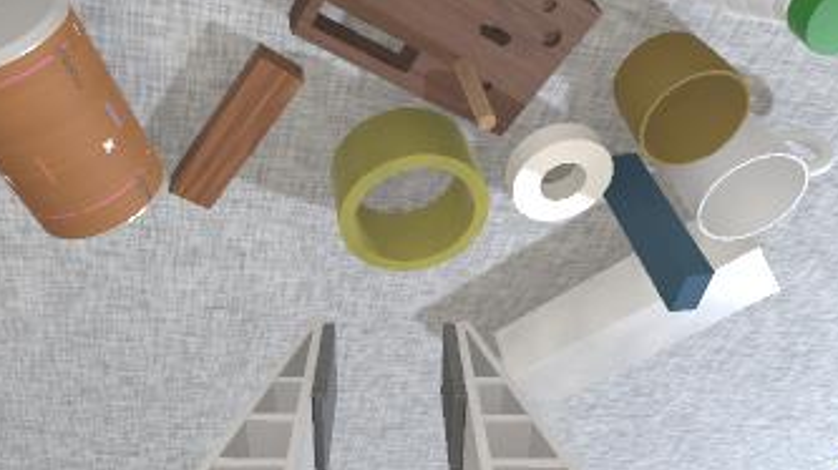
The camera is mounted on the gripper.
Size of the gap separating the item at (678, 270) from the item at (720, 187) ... 1.9 cm
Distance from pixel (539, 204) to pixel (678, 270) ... 10.7 cm
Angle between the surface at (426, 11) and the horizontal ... 0 deg
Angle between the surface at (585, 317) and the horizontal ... 90 deg
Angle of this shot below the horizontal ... 46 deg
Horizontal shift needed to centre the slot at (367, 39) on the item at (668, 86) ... 19.6 cm
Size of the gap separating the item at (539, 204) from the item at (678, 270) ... 0.6 cm
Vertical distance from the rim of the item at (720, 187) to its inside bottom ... 5.7 cm
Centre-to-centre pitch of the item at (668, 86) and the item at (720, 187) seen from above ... 8.0 cm
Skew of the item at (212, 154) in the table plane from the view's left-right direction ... 50 deg
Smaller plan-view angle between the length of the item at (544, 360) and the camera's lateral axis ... 35 deg
